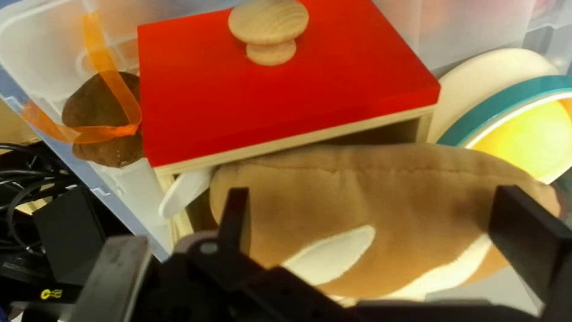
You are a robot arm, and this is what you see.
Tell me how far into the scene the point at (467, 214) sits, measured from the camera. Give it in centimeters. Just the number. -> 15.4
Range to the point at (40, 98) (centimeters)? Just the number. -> 23.3
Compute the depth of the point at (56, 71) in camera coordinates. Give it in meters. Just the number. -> 0.226
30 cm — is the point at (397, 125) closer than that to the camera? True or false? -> true
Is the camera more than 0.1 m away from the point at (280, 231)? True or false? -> true
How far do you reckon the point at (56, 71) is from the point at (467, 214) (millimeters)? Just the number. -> 204
